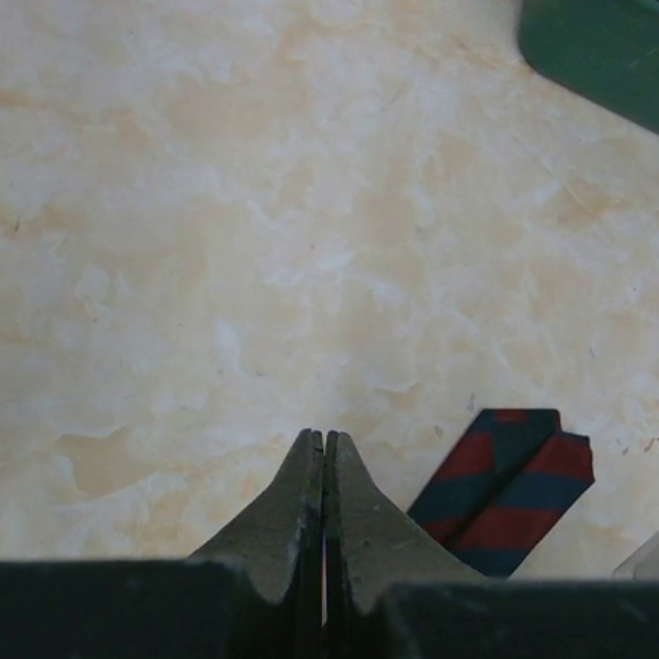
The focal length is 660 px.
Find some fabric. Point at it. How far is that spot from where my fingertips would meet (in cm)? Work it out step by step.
Where the fingertips would meet: pixel (325, 450), depth ≈ 14.9 cm
Fabric: pixel (513, 477), depth ≈ 35.0 cm
Ahead = object depth - fingertip depth = 35.0 - 14.9 = 20.1 cm
Right of the fingertips ≈ 10.1 cm
Down from the fingertips ≈ 4.1 cm
Distance = sqrt(ahead^2 + right^2 + down^2) = sqrt(20.1^2 + 10.1^2 + 4.1^2) = 22.9 cm
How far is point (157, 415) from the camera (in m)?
0.295
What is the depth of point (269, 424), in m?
0.313
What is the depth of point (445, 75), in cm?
38.2
